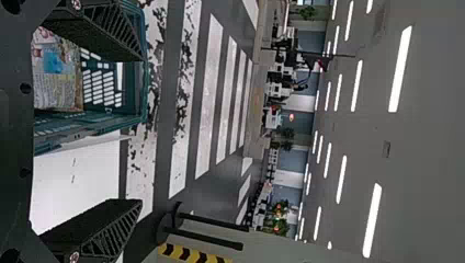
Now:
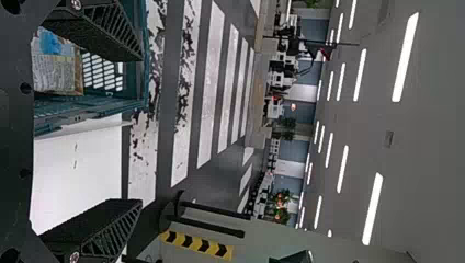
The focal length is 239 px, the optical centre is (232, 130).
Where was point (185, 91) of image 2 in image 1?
[184, 102]
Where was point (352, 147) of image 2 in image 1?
[351, 157]
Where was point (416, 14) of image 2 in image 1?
[409, 28]
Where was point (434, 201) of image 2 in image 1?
[434, 212]
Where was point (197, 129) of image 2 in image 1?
[196, 140]
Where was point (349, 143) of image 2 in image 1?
[347, 152]
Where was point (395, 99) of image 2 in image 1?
[392, 109]
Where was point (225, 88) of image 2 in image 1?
[223, 98]
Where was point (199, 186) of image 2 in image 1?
[197, 197]
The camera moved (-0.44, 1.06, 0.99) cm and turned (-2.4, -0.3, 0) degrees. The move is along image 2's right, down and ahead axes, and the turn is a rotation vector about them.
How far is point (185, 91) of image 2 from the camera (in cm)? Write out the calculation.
Same point in image 1: (184, 102)
Lens distortion: small
Corrected for the turn = (184, 102) rotated by (2.4, 0.3, 0) degrees = (185, 92)
Shift in y = 92 - 91 = 1 px, too small to triangulate
Depth ~ 266.9 cm
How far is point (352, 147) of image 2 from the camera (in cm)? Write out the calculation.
Same point in image 1: (351, 157)
Lens distortion: small
Corrected for the turn = (351, 157) rotated by (2.4, 0.3, 0) degrees = (352, 147)
Shift in x = 352 - 352 = 0 px, too small to triangulate
Depth ~ 550.3 cm
